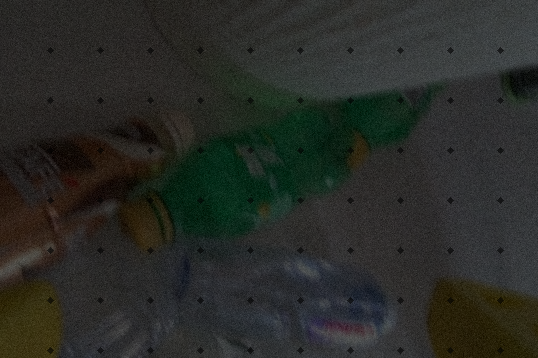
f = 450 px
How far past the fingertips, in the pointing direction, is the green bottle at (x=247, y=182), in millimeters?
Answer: approx. 148 mm
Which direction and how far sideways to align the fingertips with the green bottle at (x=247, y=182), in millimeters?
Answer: 4 mm right
